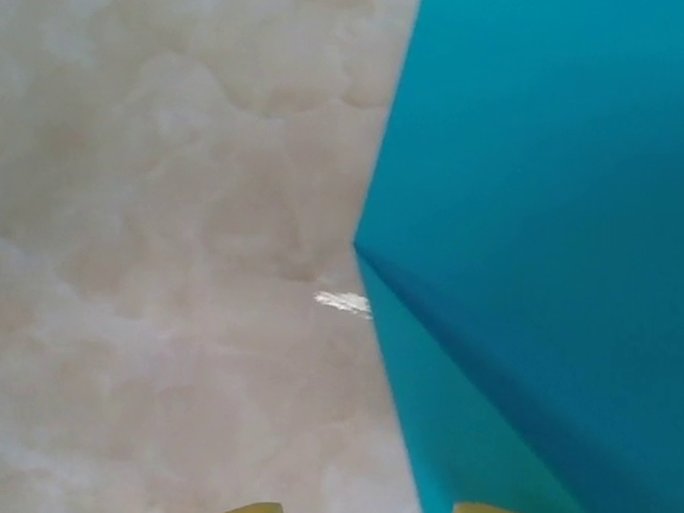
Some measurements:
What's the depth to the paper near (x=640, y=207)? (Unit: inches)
4.5in
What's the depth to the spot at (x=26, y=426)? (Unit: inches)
7.2in
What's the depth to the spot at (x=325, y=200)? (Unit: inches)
5.8in
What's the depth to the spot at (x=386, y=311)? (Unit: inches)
5.4in
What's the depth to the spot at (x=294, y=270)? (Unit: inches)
5.9in
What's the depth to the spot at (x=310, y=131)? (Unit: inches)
6.0in
